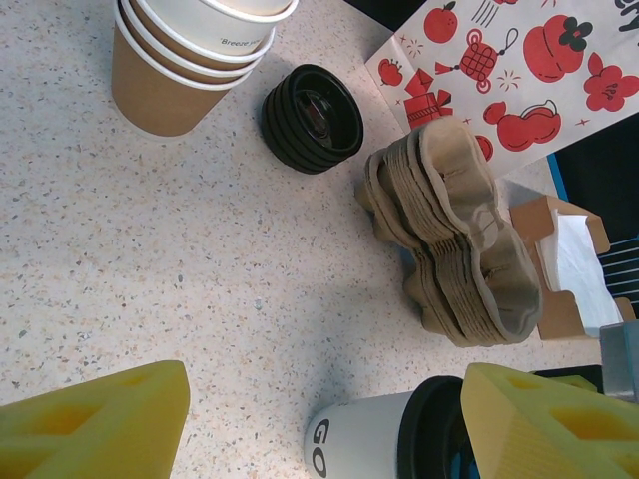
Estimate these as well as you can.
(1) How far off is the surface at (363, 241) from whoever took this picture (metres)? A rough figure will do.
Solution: ~0.40 metres
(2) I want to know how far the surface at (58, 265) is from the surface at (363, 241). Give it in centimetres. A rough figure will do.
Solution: ~26 centimetres
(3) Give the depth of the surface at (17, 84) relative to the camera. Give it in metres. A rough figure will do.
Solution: ~0.26 metres
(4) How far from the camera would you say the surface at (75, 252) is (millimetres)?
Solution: ~245 millimetres
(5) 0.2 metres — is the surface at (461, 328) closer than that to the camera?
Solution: No
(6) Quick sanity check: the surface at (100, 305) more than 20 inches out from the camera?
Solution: No
